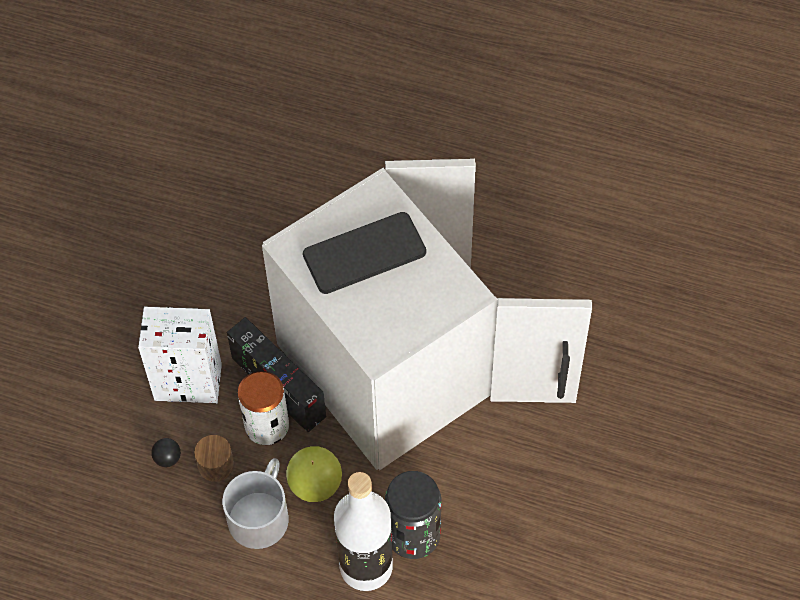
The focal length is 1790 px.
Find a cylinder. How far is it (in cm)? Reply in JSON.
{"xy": [214, 458], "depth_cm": 259.1}
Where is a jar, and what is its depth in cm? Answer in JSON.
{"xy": [414, 514], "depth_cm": 243.9}
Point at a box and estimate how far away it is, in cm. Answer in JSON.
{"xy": [180, 354], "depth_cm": 255.1}
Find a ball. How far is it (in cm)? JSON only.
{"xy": [166, 452], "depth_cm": 260.7}
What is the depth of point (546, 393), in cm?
265.4
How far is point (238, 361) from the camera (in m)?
2.706
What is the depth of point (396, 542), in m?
2.526
